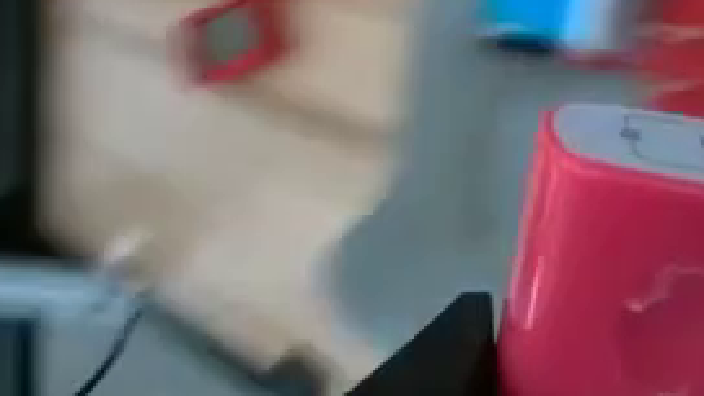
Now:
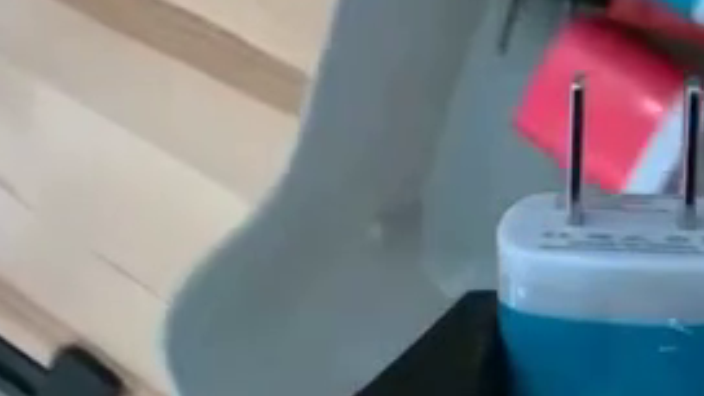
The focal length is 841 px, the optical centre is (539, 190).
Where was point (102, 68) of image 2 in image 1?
[300, 156]
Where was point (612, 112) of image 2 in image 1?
hidden
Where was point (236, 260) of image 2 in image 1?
[366, 234]
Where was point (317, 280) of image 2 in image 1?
[420, 252]
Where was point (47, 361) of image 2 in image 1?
[280, 364]
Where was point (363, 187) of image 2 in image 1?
[445, 193]
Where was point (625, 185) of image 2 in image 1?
[584, 161]
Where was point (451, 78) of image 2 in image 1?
[494, 121]
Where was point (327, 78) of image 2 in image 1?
[406, 123]
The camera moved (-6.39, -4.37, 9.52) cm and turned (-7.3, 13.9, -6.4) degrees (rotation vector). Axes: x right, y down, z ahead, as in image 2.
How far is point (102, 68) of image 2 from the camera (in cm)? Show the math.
Match in image 1: (300, 156)
Lens distortion: small
Corrected for the turn = (300, 156) rotated by (7.3, -13.9, 6.4) degrees = (65, -5)
Parallax in y = -5 - 68 = -73 px
Pixels from centre = -5 - 190 = -195 px
Depth = (focal length · move down - pixels from centre · move ahead) / parallax = (841 · (-4.37) - (-195) · 9.52) / (-73) = (-3675.17 - (-1856.4)) / (-73) = -1818.77 / (-73) = 24.9 cm
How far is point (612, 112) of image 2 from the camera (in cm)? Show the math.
Match in image 1: hidden, so can't triangulate
Depth ≈ 16.4 cm
